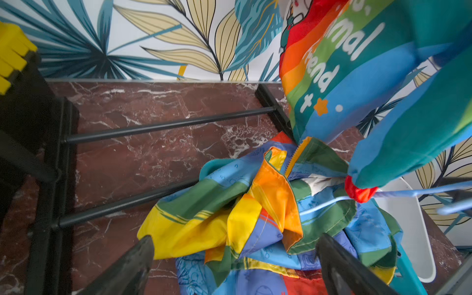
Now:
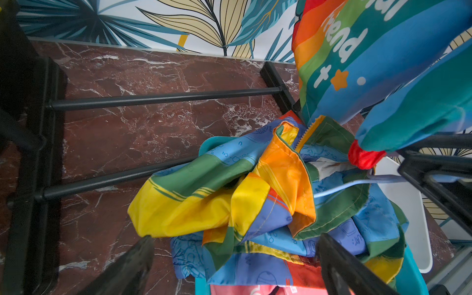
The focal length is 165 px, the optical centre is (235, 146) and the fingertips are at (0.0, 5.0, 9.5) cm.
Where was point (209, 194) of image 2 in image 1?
[208, 216]
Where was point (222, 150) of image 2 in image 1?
[220, 174]
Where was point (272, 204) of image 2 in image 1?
[264, 223]
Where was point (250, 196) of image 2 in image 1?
[244, 216]
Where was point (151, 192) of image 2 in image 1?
[157, 217]
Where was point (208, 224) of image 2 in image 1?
[208, 244]
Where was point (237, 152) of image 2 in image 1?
[233, 175]
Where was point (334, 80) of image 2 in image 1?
[317, 106]
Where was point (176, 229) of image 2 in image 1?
[180, 250]
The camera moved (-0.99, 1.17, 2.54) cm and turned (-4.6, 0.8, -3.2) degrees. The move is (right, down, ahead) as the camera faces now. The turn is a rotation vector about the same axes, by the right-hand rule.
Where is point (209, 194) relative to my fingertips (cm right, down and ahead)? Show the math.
Match in image 1: (208, 216)
Lens distortion: small
With the camera's turn undone = (208, 216) rotated by (4.6, -0.8, 3.2) degrees = (203, 199)
Shift in x = 203 - 209 = -6 px, too small to triangulate
Depth by eye: about 16.1 cm
Right of the camera: about -2.5 cm
Down from the camera: about 4.3 cm
From the fingertips = (right, down, depth) - fingertips = (-2.5, 4.3, 16.1) - (0.0, 5.0, 9.5) = (-2.5, -0.7, 6.6) cm
Is that point where the fingertips would close? no
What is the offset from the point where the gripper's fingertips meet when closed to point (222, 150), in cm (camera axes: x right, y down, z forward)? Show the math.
Match in image 1: (220, 174)
Lens distortion: small, but non-square pixels can throw off triangulation
Depth by eye: about 19.7 cm
Right of the camera = (x - centre x) * depth / focal length = (222 - 235) * 19.7 / 165 = -1.6 cm
Down from the camera = (y - centre y) * depth / focal length = (150 - 146) * 19.7 / 165 = 0.5 cm
From the fingertips = (right, down, depth) - fingertips = (-1.6, 0.5, 19.7) - (0.0, 5.0, 9.5) = (-1.6, -4.5, 10.2) cm
Is that point where the fingertips would close? no
